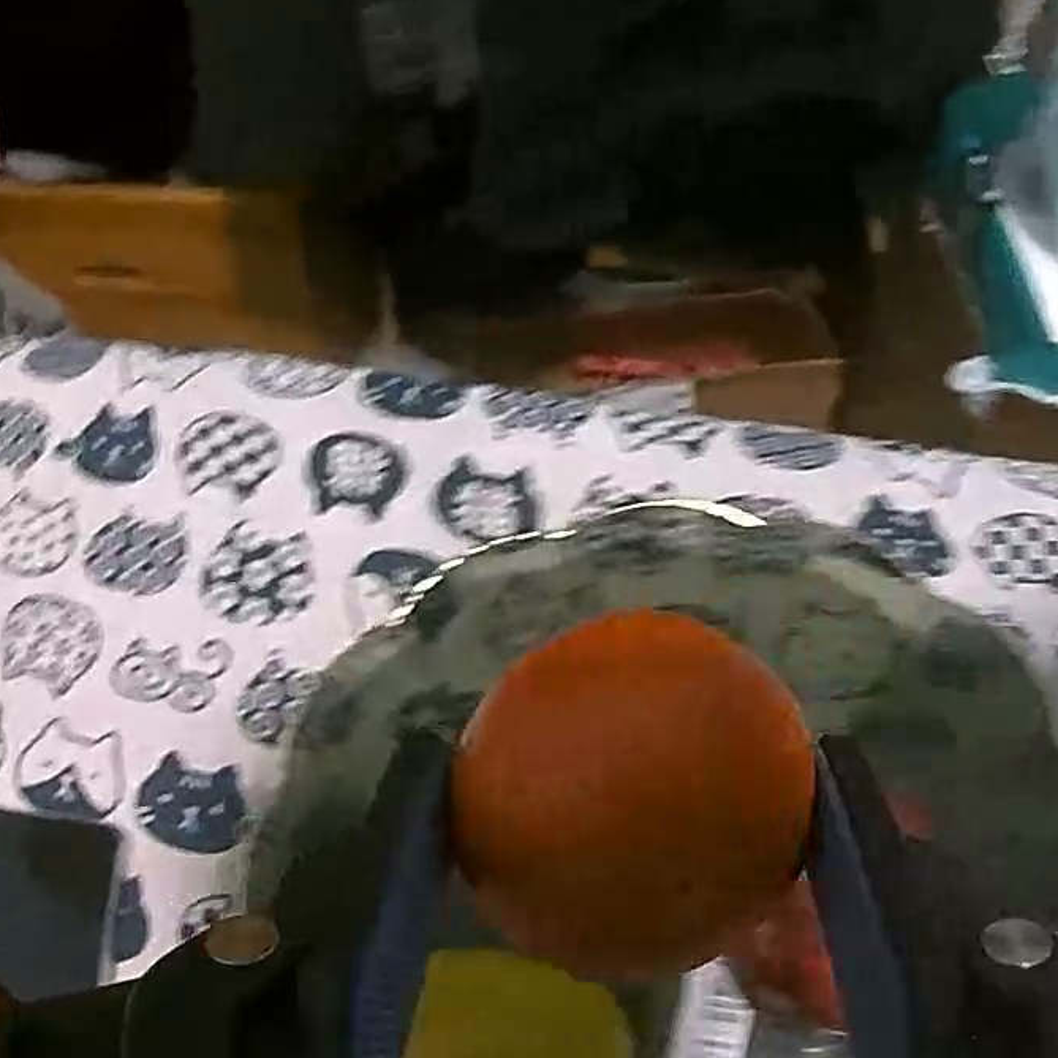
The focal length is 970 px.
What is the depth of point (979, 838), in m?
0.283
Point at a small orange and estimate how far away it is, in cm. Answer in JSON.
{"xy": [631, 777], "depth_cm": 10.3}
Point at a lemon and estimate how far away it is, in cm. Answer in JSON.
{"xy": [517, 1055], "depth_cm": 21.0}
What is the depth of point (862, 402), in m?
0.704
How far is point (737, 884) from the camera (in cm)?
10.5
